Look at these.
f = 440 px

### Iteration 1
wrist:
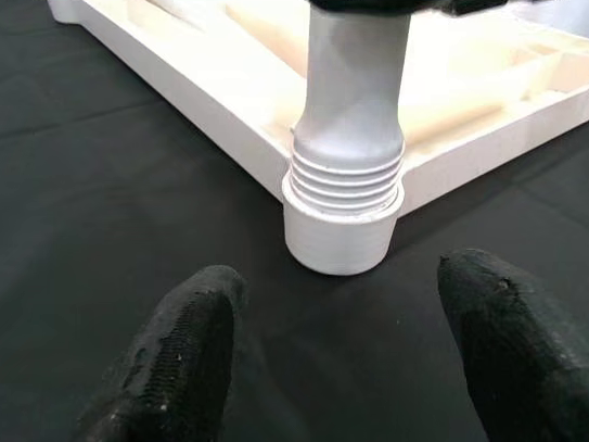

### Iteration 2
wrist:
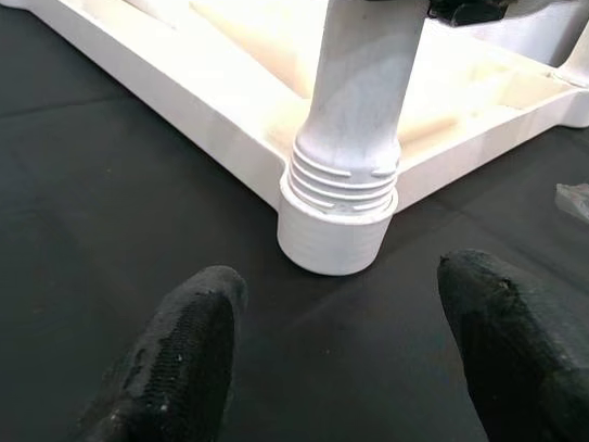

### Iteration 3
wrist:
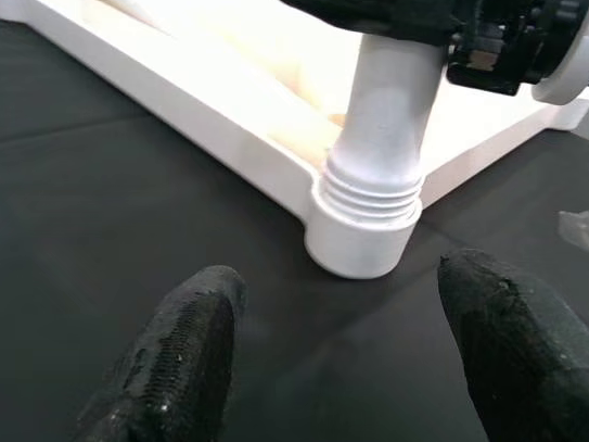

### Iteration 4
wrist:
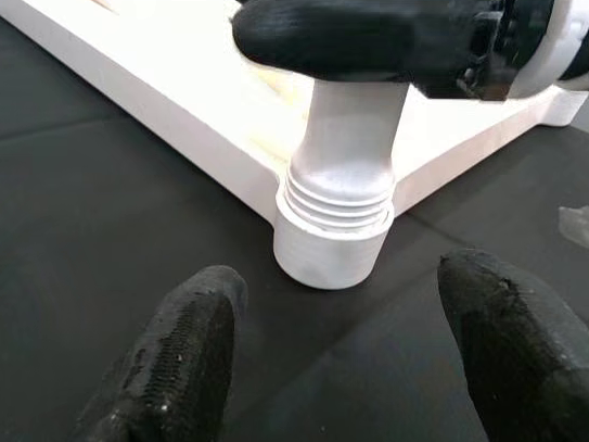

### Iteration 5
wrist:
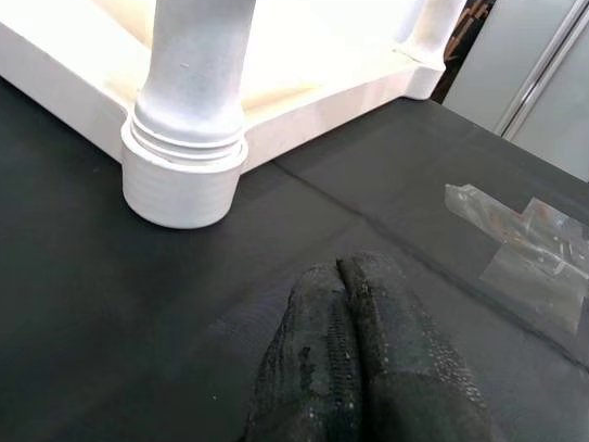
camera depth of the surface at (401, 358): 6.1cm
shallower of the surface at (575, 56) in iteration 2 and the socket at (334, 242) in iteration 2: the socket at (334, 242) in iteration 2
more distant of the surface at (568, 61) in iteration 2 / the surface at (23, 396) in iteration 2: the surface at (568, 61) in iteration 2
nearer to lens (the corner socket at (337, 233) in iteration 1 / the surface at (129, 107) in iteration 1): the corner socket at (337, 233) in iteration 1
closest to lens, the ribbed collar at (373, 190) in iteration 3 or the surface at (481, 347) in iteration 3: the surface at (481, 347) in iteration 3
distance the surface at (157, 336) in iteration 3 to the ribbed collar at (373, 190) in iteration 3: 13.8cm
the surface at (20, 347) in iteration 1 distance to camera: 16.5cm
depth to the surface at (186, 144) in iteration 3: 29.7cm
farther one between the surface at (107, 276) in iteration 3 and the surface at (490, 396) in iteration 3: the surface at (107, 276) in iteration 3
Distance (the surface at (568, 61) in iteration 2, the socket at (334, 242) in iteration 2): 38.4cm
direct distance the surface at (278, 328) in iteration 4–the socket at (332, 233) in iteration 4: 4.5cm
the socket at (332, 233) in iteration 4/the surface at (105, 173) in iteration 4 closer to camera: the socket at (332, 233) in iteration 4
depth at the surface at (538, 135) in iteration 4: 39.0cm
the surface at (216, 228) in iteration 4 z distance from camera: 21.7cm
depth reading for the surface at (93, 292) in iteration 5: 17.2cm
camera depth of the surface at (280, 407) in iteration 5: 5.9cm
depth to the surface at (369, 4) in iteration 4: 9.2cm
